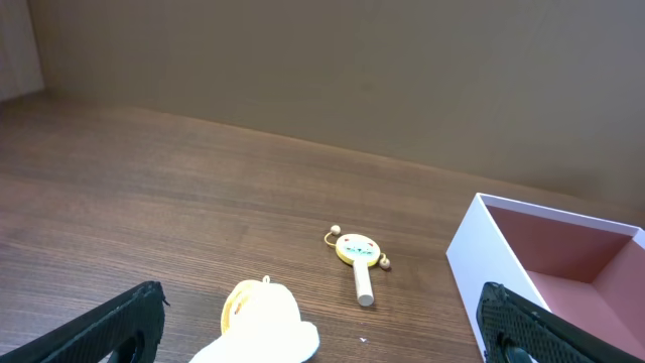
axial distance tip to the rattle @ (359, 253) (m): 0.215
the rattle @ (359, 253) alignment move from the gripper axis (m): right: 0.038, down: 0.154
